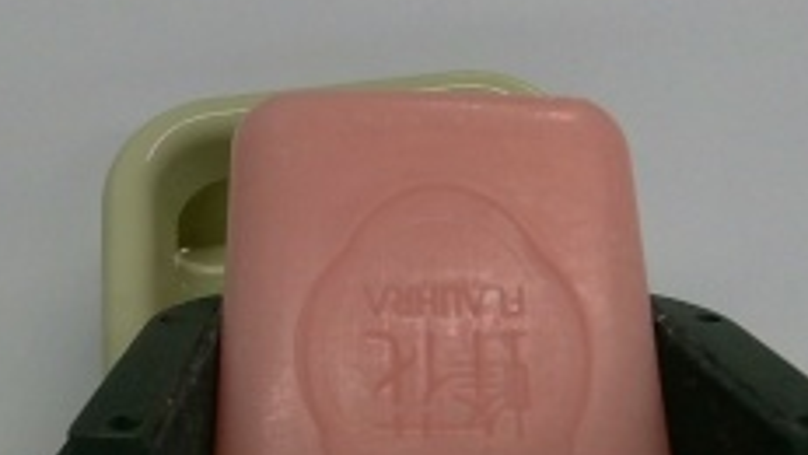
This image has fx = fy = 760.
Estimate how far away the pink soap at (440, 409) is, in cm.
8.3
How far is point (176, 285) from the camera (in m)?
0.132
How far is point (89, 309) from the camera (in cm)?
15.3
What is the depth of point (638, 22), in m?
0.190
